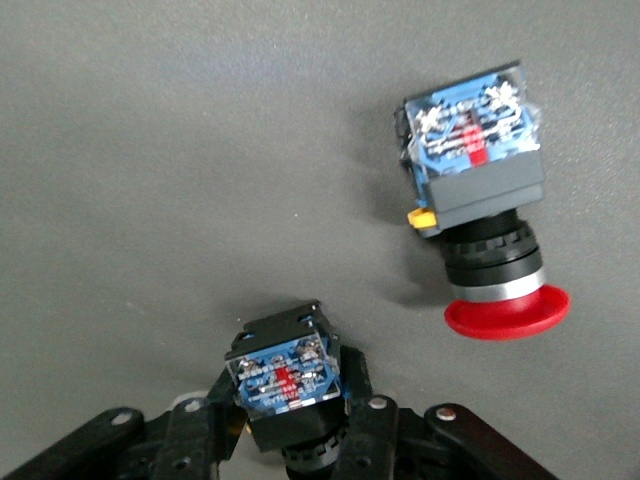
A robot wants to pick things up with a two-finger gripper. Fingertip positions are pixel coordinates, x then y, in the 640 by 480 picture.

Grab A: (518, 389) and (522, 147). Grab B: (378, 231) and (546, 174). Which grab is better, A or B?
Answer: B

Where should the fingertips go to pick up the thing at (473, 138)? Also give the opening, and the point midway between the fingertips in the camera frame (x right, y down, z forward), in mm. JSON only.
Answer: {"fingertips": [[372, 230], [551, 180]], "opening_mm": 63, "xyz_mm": [47, -13, 133]}

